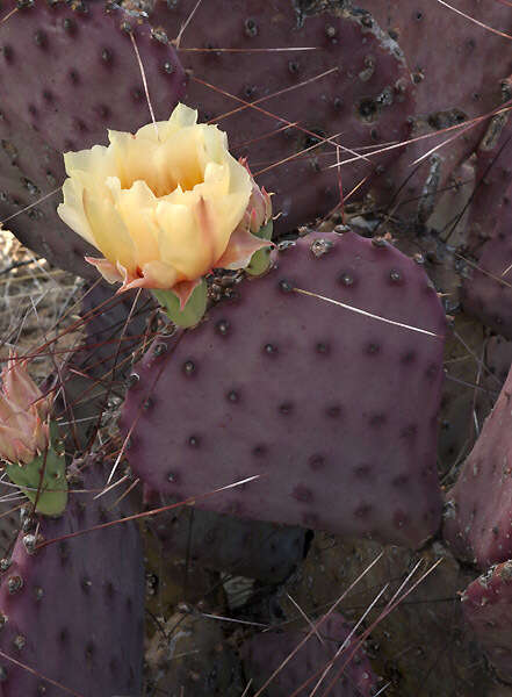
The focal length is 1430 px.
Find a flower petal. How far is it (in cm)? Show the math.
Position in the image: (109, 230)
Endpoints: (86, 189), (131, 271)
Apparent size = sqrt((131 - 86)**2 + (271 - 189)**2) = 94 px
Physical size ~ 3.0 cm
Depth = focal length * physical size / apparent size = 1430 * 3.0 / 94 = 45.6 cm
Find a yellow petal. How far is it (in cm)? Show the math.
Position in the image: (137, 217)
Endpoints: (116, 178), (151, 260)
Apparent size = sqrt((151 - 116)**2 + (260 - 178)**2) = 89 px
Physical size ~ 2.9 cm
Depth = focal length * physical size / apparent size = 1430 * 2.9 / 89 = 46.6 cm
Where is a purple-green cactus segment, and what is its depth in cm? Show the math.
Position in the image: (303, 397)
Endpoints: (129, 460), (442, 344)
Apparent size = sqrt((442 - 129)**2 + (460 - 344)**2) = 334 px
Physical size ~ 13.9 cm
Depth = focal length * physical size / apparent size = 1430 * 13.9 / 334 = 59.5 cm
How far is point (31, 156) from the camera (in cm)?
69.4
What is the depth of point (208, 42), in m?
0.674
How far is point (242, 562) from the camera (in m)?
0.751
